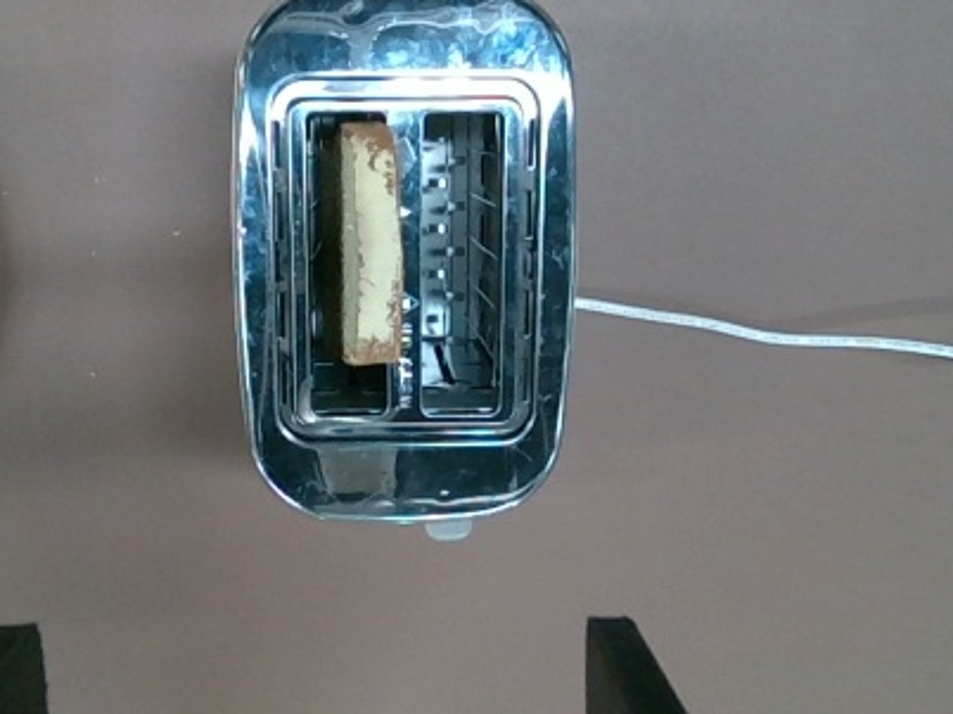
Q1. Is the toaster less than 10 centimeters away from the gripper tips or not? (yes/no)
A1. No.

